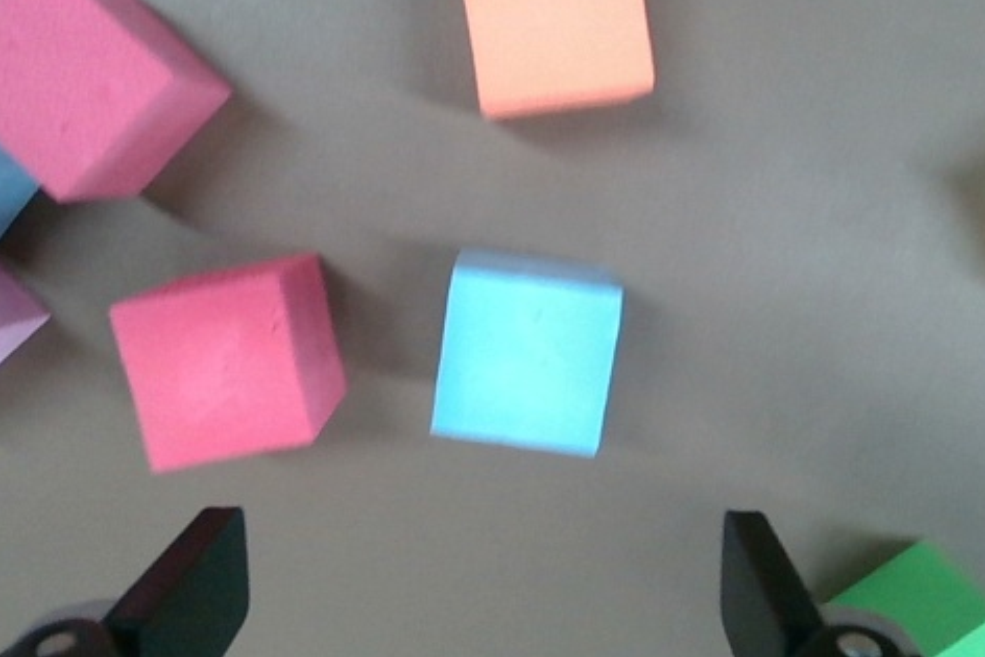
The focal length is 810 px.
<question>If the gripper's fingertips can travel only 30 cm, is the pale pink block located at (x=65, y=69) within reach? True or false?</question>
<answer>true</answer>
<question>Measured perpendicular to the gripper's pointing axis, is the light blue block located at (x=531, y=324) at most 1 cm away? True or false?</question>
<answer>false</answer>
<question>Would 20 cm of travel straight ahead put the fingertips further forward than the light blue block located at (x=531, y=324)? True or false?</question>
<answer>true</answer>
